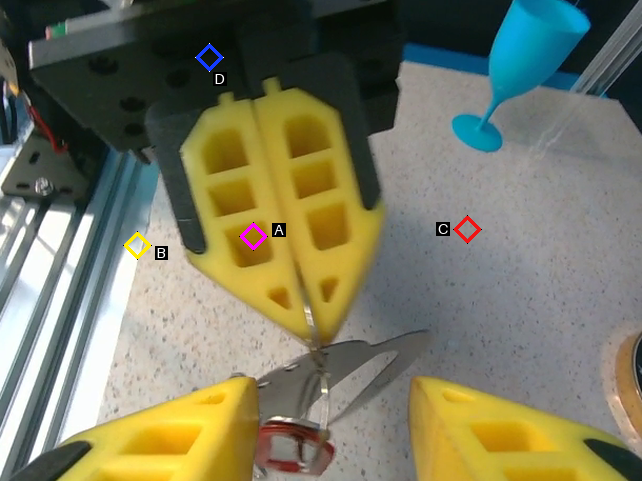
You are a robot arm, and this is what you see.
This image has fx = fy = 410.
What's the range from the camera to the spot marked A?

10.3 cm

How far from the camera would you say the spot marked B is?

36.9 cm

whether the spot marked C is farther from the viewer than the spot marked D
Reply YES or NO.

YES

